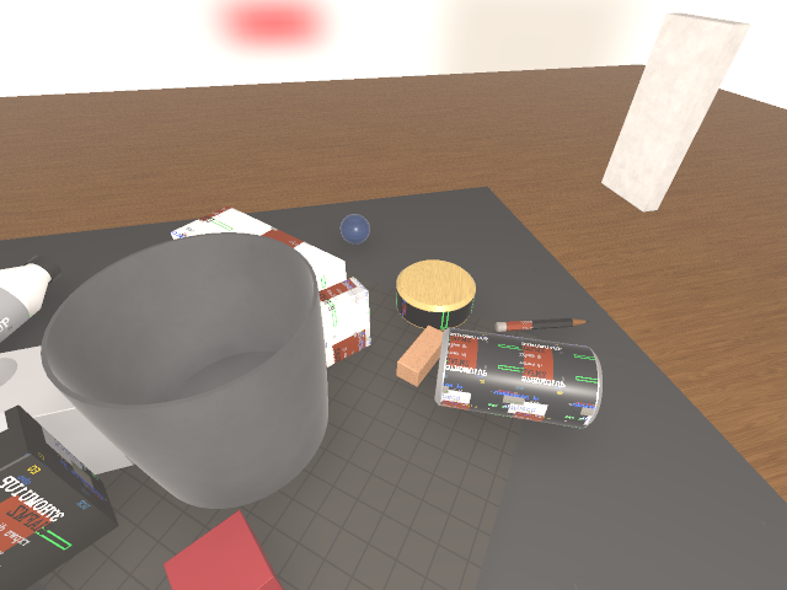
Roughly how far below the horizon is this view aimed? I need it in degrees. 41 degrees
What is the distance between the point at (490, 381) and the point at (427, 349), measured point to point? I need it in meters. 0.079 meters
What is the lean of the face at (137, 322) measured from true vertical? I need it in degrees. 2 degrees
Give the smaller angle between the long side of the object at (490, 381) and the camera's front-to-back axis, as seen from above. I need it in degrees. 80 degrees
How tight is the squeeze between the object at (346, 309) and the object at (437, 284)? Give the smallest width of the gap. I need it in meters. 0.048 meters
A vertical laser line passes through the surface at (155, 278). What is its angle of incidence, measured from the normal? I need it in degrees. 89 degrees
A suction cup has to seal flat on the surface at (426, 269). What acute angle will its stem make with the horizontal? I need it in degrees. 90 degrees
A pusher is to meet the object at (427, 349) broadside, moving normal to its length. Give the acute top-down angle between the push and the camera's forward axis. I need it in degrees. 56 degrees
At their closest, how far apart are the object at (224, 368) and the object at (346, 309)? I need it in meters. 0.009 meters
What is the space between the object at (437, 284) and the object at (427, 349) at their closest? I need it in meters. 0.010 meters
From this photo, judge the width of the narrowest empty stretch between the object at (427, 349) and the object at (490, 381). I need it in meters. 0.004 meters
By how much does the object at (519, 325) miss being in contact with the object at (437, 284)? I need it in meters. 0.028 meters
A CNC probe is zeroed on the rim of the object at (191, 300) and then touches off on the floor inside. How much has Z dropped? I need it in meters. 0.128 meters
